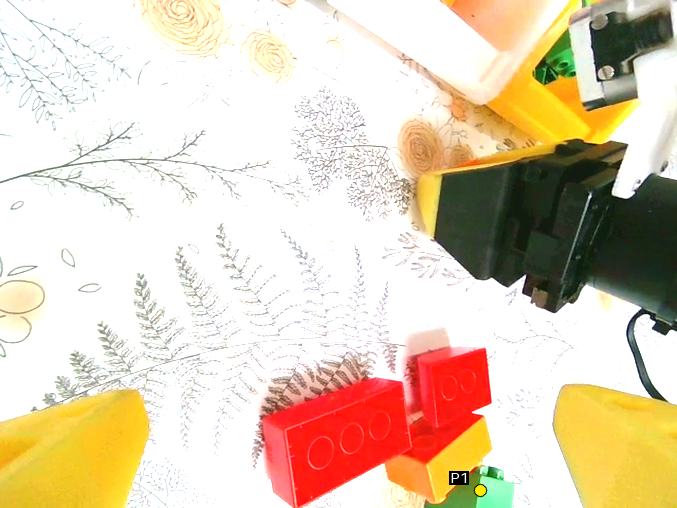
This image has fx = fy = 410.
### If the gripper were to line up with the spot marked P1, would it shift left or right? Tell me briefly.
Confirmed: right.

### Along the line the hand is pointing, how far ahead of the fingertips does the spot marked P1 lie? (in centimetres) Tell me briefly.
6.3 centimetres forward.

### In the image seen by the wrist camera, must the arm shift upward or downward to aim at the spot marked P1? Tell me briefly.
Down, toward the spot marked P1.

